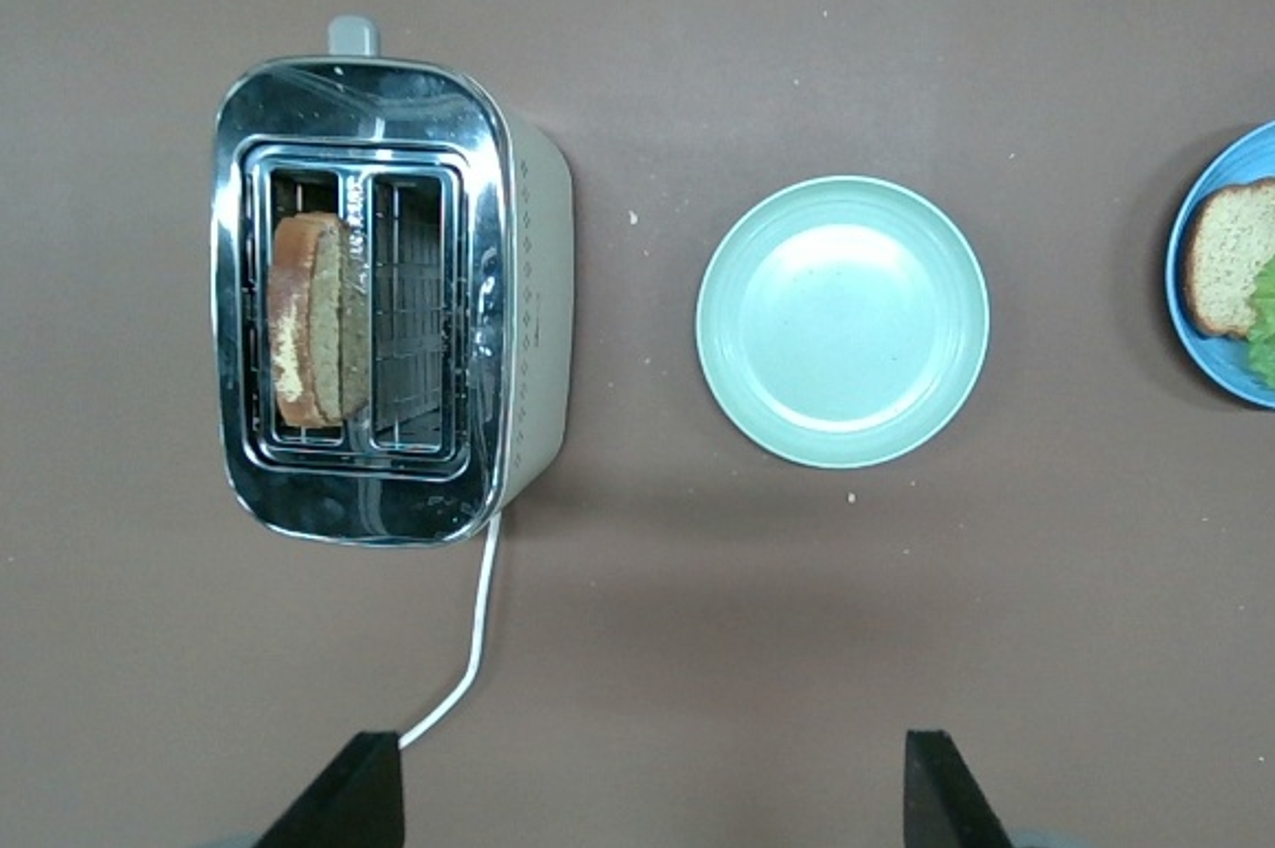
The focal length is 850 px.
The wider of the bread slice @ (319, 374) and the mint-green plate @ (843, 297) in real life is the mint-green plate.
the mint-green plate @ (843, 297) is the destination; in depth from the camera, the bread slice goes farther
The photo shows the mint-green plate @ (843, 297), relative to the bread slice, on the right.
